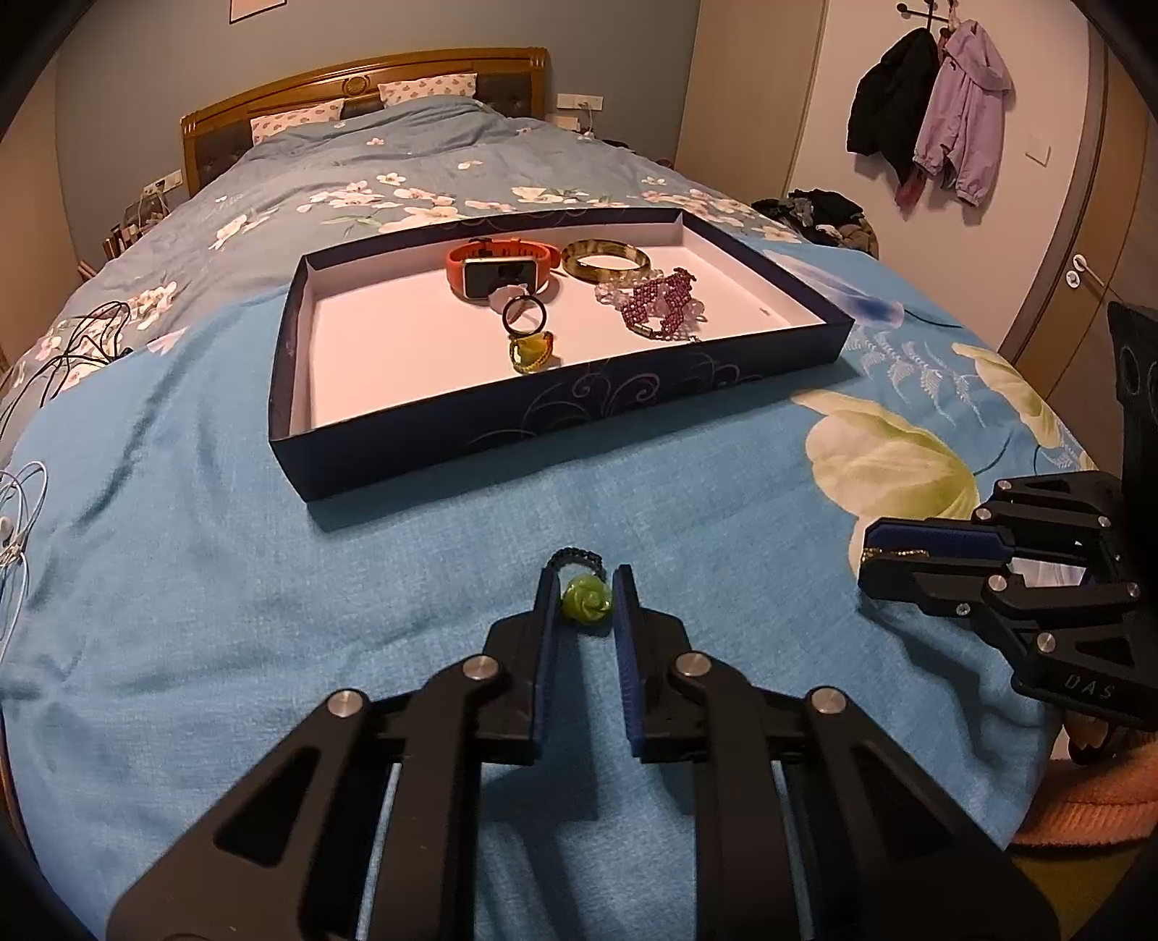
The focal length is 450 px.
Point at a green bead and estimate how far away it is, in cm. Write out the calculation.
Pixel: (585, 599)
Edges: (575, 621), (599, 579)
Apparent size = √((599 - 575)² + (621 - 579)²) = 48 px
Actual size ≈ 1.4 cm
Depth = focal length · actual size / apparent size = 450 · 1.4 / 48 = 13.1 cm
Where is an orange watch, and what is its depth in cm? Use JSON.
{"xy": [480, 266], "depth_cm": 22.7}
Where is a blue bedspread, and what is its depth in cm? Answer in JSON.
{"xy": [267, 583], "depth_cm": 12.0}
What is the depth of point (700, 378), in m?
0.195
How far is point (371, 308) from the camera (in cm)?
23.4
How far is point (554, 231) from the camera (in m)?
0.293
